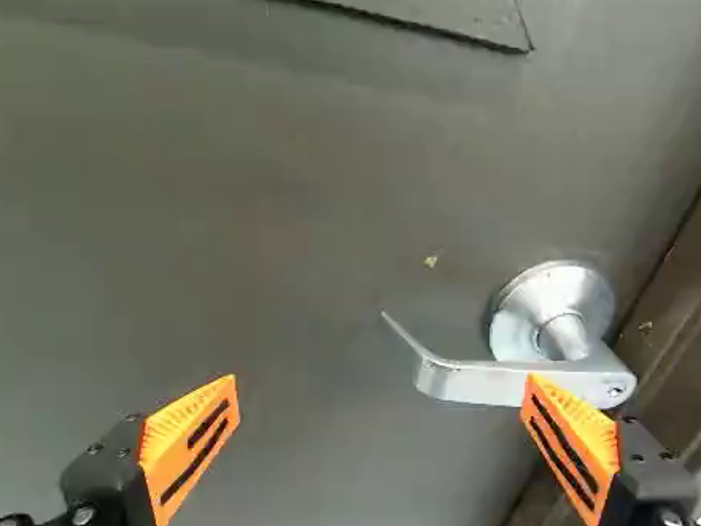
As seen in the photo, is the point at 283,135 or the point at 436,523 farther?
the point at 436,523

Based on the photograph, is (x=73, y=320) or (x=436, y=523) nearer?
(x=73, y=320)

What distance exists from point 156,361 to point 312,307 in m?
0.11

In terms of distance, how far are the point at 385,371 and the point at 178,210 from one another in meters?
0.16

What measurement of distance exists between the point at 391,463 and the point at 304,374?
0.12 metres

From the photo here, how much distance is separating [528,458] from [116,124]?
1.249 ft

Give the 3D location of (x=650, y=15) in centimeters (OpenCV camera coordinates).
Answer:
(14.6, -12.0, 18.4)

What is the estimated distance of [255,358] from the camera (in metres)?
0.25

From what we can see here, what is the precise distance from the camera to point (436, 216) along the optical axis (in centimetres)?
21.9

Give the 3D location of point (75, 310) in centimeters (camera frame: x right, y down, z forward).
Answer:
(-16.0, 2.8, 22.8)

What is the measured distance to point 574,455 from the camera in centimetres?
12.7

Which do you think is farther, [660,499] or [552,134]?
[552,134]

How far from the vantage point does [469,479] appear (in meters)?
0.32

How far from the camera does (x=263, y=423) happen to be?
0.28 meters

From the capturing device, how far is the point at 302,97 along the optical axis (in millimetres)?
191

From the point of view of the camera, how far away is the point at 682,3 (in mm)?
182

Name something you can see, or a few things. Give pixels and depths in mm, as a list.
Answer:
- silver lever handle (479, 383): 185 mm

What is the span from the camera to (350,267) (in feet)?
0.75
